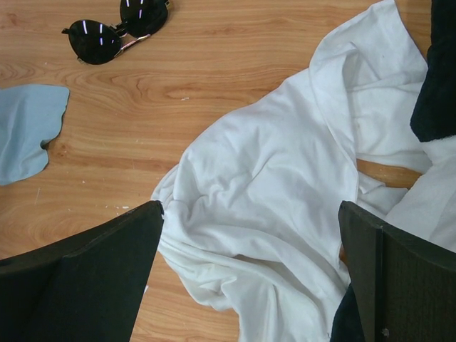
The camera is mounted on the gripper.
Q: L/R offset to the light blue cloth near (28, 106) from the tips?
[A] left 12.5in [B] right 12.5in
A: A
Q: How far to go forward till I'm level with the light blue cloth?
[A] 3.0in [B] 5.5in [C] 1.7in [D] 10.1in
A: D
